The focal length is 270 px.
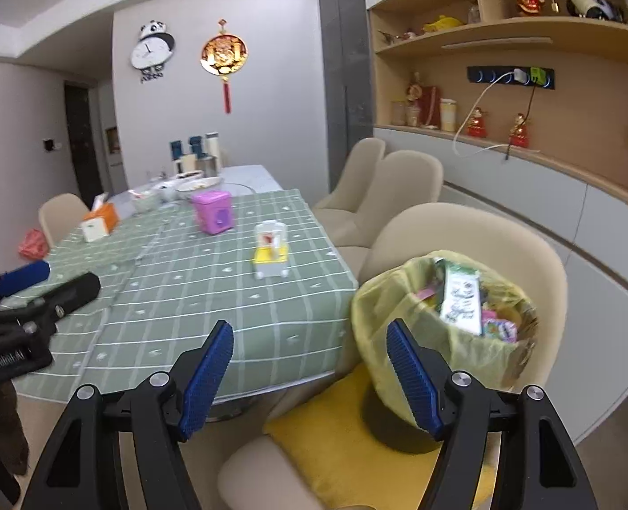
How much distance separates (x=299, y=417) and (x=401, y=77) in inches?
67.22

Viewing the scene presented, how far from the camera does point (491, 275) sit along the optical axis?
347 mm

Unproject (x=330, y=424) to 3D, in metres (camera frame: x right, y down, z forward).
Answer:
(0.029, 0.296, 0.415)

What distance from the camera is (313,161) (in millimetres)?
2319

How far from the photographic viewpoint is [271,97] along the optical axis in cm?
196.8

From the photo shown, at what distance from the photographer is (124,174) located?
341.0 centimetres

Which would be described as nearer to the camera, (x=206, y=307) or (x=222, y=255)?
(x=206, y=307)

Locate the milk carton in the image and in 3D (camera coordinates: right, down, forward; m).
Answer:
[460, 301], at (0.175, 0.055, 0.292)

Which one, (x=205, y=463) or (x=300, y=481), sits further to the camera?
(x=205, y=463)

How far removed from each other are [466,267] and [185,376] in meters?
0.37

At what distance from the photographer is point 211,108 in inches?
73.75

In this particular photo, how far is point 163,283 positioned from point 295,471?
1.439 feet

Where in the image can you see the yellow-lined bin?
[398,312]

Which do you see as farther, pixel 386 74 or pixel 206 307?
pixel 386 74

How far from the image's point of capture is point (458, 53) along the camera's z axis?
0.94 m

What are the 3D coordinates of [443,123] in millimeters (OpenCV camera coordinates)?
(666, -675, 1188)

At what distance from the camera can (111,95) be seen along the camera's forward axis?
2.92 metres

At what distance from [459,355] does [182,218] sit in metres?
0.77

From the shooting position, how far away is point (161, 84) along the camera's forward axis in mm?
1641
